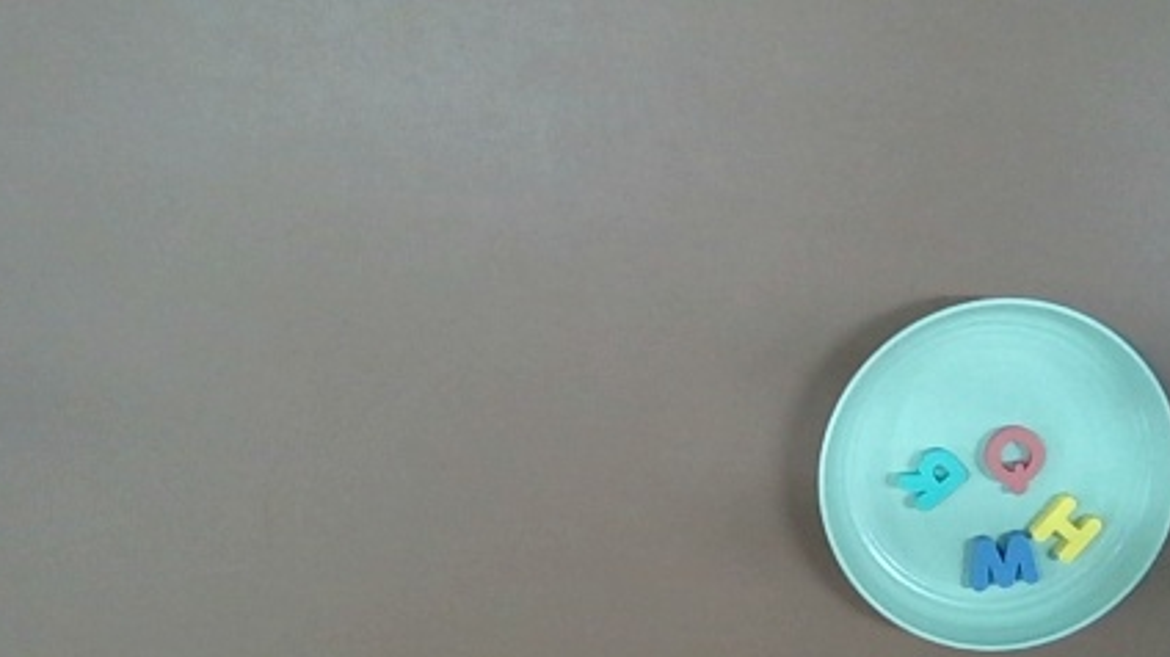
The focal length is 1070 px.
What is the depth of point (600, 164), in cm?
57.9
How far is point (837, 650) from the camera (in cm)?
63.2
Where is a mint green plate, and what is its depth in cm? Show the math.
Position in the image: (992, 365)
Endpoints: (1000, 299), (1000, 650)
Size in pixels = 650 - 299 = 351 px
True size ≈ 19.9 cm
Depth = focal length × true size / size in pixels = 1070 × 19.9 / 351 = 60.7 cm
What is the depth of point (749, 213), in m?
0.584
